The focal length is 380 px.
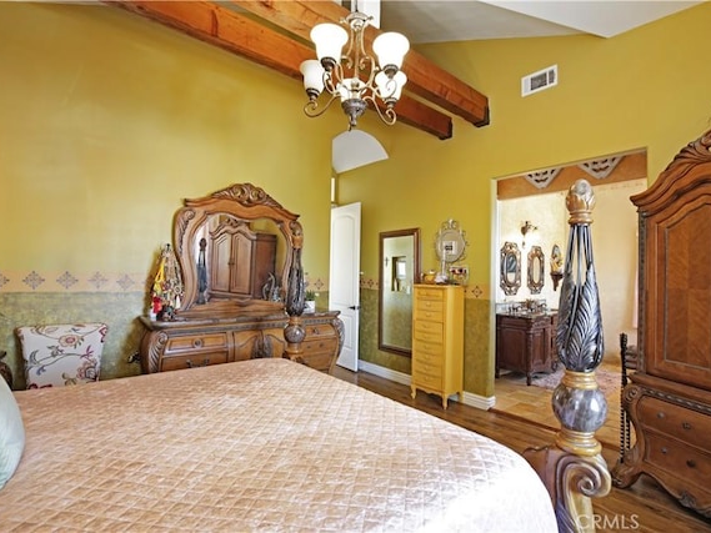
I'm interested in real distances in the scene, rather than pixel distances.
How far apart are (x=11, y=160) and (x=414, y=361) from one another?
381 cm

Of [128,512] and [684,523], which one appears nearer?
[128,512]

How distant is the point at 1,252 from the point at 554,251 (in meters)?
6.50

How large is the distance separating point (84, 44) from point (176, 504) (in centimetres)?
346

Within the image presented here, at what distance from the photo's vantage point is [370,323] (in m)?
5.17

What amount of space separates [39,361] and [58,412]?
1.51 m

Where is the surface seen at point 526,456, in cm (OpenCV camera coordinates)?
(64, 70, 138)

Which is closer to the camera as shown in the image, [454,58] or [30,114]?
[30,114]

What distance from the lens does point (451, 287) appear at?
12.6 feet

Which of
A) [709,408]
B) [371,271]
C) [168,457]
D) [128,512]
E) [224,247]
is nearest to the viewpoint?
[128,512]

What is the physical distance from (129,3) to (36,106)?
3.77ft

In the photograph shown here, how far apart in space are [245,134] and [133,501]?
3.41 meters

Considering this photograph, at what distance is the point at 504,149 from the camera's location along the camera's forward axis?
3.64 meters

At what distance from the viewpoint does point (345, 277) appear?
524 cm

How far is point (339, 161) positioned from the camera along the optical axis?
561 centimetres

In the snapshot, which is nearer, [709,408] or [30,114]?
[709,408]

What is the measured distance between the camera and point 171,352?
2884mm

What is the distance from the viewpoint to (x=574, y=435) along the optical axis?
123 cm

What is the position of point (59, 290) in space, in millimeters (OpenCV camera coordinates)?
(-2155, 172, 2805)

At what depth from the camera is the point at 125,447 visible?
1171 mm

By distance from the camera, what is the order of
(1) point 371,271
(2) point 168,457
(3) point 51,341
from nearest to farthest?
(2) point 168,457
(3) point 51,341
(1) point 371,271

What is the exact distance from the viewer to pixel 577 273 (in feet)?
4.23

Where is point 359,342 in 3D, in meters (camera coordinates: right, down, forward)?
(0.06, 1.07, 5.29)
